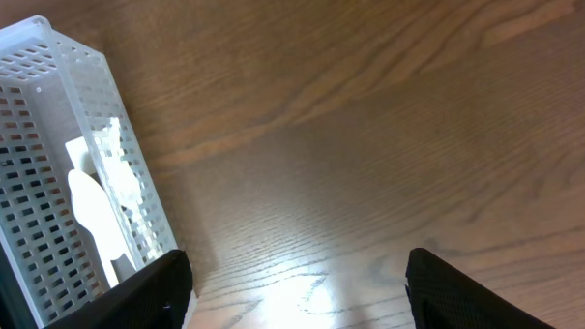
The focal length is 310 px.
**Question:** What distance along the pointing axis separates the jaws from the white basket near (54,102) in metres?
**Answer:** 0.287m ahead.

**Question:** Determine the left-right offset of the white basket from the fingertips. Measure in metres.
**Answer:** Around 0.283m to the left.

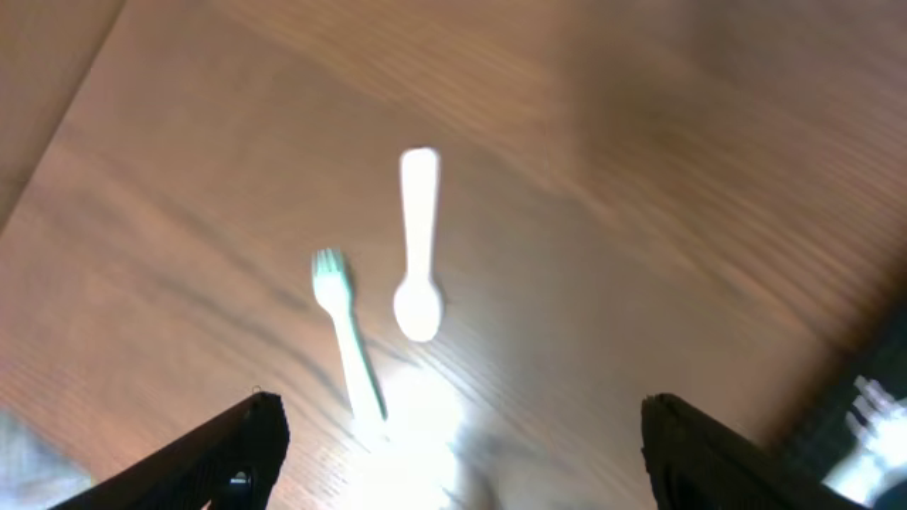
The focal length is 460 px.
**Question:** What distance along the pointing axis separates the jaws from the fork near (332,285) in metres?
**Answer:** 0.273m ahead.

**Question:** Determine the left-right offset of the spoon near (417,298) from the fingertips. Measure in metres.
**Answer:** Around 0.034m to the left.

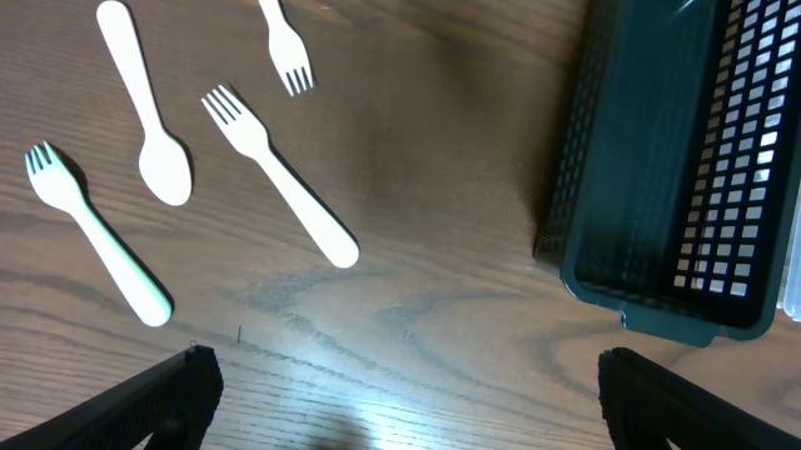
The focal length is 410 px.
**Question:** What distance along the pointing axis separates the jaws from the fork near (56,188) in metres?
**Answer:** 0.198m ahead.

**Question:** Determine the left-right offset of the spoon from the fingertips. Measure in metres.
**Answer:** Around 0.174m to the left.

